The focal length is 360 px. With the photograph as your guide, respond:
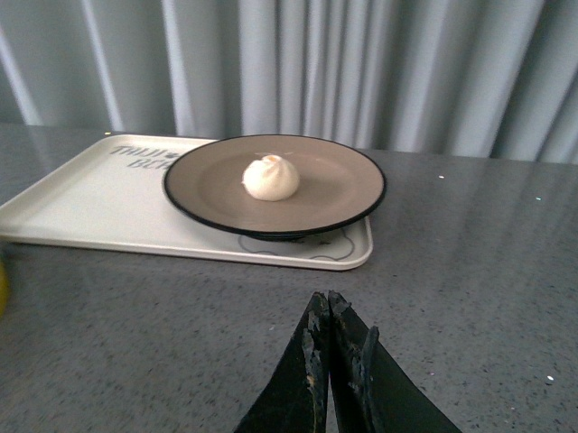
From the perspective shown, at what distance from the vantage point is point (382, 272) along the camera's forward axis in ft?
1.067

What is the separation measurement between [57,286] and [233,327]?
0.517 feet

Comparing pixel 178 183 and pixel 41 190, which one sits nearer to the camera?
pixel 178 183

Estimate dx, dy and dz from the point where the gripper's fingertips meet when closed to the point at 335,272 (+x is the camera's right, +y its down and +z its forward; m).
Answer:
(0.034, 0.024, 0.222)

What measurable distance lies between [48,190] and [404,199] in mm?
433

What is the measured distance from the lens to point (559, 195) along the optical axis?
47.6cm

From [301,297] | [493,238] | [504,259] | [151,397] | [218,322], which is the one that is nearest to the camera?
[151,397]

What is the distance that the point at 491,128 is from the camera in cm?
55.7

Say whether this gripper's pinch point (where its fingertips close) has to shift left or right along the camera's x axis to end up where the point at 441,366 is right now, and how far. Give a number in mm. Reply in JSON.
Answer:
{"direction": "right", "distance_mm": 95}

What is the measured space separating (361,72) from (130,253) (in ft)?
1.314

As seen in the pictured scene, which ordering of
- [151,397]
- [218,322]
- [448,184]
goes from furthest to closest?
1. [448,184]
2. [218,322]
3. [151,397]

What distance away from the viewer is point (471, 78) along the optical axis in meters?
0.539

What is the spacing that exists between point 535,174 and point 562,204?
94mm

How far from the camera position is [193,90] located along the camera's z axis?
56.0 centimetres

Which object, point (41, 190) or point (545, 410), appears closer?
point (545, 410)

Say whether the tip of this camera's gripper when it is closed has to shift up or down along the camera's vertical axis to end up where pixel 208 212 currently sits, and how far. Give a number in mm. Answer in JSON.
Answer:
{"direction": "up", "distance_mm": 30}

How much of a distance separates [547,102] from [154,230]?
1.870 feet

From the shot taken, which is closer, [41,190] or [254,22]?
[41,190]

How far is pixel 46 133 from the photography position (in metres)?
0.631

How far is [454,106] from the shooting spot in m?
0.572

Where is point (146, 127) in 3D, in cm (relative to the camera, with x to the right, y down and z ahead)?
(-24.7, -16.2, 62.1)

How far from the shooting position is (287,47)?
50.9cm

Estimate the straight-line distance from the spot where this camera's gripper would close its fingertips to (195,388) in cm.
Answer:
16.2

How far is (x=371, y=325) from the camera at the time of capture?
0.272m

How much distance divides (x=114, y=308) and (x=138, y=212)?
14.6cm

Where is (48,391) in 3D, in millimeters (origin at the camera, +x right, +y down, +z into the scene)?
(-148, 105, 219)

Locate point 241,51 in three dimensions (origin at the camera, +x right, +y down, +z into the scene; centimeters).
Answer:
(-7.1, -25.3, 53.4)
